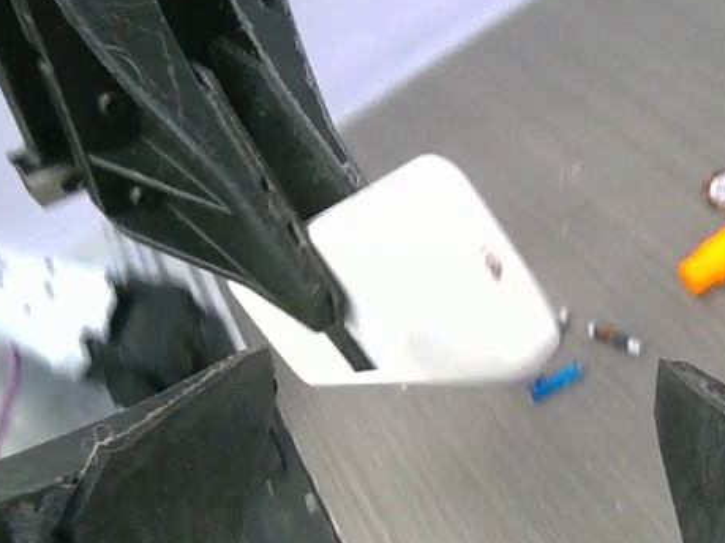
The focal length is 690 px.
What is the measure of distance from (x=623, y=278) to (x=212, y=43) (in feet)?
1.35

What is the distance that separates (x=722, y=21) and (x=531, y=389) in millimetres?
425

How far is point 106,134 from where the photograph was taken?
19.6 cm

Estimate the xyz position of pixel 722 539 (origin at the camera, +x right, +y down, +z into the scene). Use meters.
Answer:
(0.057, 0.043, 0.100)

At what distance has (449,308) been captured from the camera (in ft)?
0.48

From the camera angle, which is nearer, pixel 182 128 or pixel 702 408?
pixel 702 408

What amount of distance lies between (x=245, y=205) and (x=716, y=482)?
12.2 cm

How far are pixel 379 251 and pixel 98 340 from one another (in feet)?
1.24

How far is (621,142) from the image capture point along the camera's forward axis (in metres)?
0.59

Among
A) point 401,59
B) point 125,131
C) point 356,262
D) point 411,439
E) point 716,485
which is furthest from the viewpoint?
point 401,59

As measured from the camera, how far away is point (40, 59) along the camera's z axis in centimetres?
18.6

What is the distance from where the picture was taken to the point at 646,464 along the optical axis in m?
0.43

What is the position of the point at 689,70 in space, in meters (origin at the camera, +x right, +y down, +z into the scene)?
(0.308, -0.191, 0.610)

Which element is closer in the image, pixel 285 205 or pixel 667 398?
pixel 667 398

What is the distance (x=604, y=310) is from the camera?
19.97 inches

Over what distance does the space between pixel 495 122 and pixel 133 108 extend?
0.53 m

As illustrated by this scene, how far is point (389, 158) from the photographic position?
2.314 feet

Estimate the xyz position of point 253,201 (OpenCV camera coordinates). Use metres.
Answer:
(-0.026, -0.017, 0.174)

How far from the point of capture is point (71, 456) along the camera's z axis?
0.09 m

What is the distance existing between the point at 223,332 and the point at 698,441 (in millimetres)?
566

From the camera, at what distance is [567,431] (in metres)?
0.47

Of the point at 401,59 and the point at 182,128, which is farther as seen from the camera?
the point at 401,59

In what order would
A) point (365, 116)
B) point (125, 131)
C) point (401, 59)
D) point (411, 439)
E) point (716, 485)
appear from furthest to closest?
point (401, 59) > point (365, 116) > point (411, 439) > point (125, 131) > point (716, 485)
